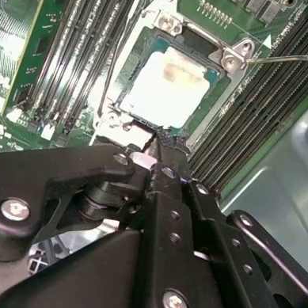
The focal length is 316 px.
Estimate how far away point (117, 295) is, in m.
0.066
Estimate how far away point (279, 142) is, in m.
0.227
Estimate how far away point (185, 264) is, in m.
0.075
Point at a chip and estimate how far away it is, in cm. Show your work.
Position in the image: (168, 88)
Endpoints: (149, 120), (188, 58)
Span in pixels = sqrt((188 - 149)**2 + (120 - 58)**2) = 73 px
Physical span ~ 4.7 cm
Depth = focal length * physical span / span in pixels = 316 * 4.7 / 73 = 20.3 cm
